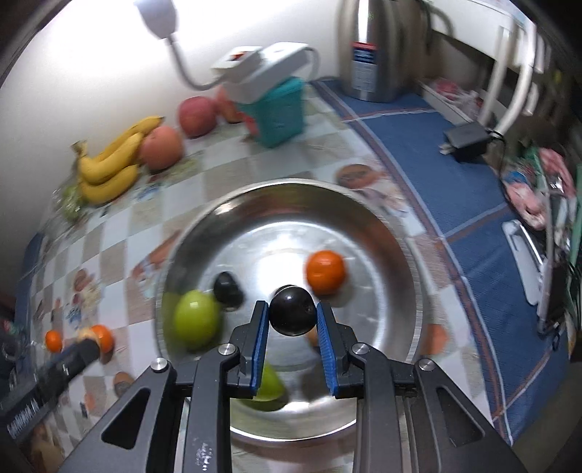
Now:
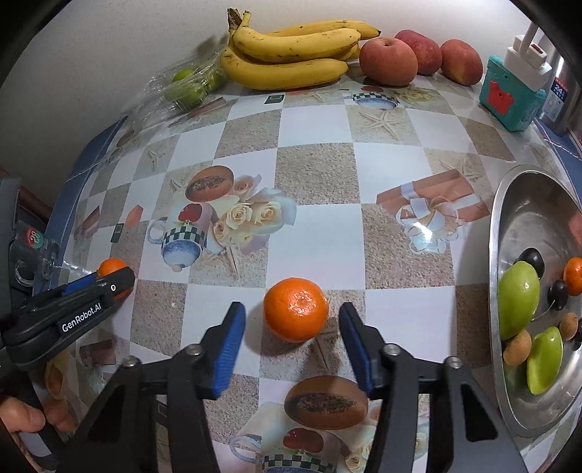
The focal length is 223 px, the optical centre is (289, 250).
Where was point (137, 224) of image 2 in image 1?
[59, 309]
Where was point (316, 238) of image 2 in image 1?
[110, 303]
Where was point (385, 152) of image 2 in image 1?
[140, 238]
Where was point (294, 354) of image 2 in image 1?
[110, 362]
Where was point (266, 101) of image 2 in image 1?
[101, 214]
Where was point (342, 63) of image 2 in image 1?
[134, 167]
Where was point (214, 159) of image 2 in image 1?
[81, 264]
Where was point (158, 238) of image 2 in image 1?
[67, 315]
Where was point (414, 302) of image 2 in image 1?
[146, 329]
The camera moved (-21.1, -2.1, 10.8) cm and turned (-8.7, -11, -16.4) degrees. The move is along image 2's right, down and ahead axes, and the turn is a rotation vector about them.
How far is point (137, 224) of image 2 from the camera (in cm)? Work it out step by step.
Match in image 1: (59, 309)
Lens distortion: too large to triangulate
Depth ≈ 19.9 cm
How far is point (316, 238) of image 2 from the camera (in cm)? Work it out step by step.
Match in image 1: (110, 303)
Lens distortion: too large to triangulate
Depth ≈ 15.2 cm
